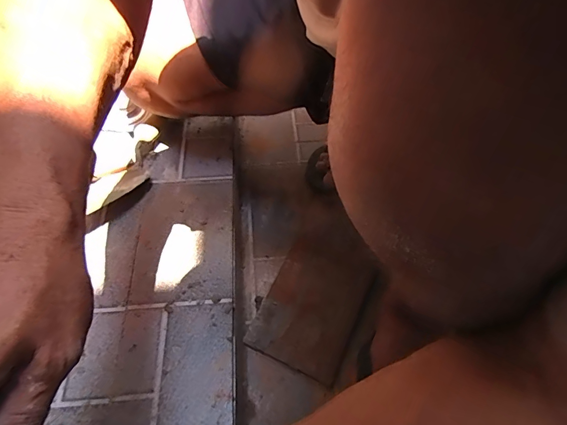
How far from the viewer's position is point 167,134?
2.060 ft

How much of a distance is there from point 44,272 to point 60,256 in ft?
0.04

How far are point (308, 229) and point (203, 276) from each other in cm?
19.3

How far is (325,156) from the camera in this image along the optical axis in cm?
67.9

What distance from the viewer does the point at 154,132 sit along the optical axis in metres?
0.60

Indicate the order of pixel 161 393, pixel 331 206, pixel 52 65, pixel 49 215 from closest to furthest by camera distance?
pixel 49 215
pixel 52 65
pixel 161 393
pixel 331 206

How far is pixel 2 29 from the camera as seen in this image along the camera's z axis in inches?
8.97

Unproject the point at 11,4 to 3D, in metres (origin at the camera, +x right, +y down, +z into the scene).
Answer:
(-0.162, -0.125, 0.230)

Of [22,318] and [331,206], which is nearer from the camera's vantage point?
[22,318]

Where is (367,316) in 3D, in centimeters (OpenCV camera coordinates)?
(11.3, 13.9, 51.6)

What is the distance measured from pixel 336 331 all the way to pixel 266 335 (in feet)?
0.31

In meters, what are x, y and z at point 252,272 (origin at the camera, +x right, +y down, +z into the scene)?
(-0.047, 0.091, 0.581)

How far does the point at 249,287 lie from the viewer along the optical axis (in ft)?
1.86

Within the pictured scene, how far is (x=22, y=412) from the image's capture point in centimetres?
19.2

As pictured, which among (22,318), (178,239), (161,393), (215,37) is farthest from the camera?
(178,239)

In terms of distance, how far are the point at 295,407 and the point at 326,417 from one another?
235 mm

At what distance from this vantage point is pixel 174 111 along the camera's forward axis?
0.56m

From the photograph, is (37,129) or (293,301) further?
(293,301)

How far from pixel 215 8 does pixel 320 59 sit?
142mm

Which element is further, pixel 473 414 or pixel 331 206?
pixel 331 206

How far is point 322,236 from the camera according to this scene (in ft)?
1.96

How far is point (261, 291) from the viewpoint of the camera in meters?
0.56

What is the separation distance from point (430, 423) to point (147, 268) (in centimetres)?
38.5
